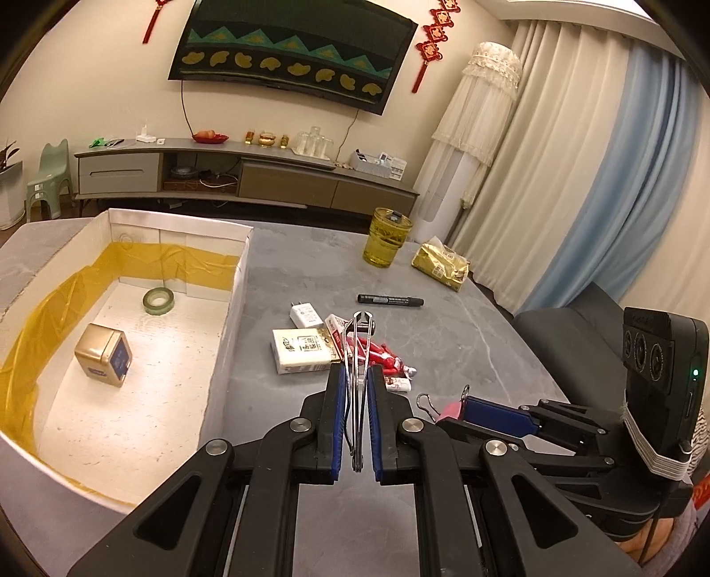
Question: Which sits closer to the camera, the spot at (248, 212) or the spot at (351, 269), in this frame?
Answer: The spot at (351, 269).

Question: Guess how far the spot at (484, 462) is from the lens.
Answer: 0.06 m.

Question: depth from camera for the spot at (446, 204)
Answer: 1.81 m.

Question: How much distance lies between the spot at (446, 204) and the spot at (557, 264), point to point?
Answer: 0.89 m.

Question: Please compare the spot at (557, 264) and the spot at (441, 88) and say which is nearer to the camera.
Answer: The spot at (557, 264).

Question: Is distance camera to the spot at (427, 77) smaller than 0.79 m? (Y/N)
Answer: N.

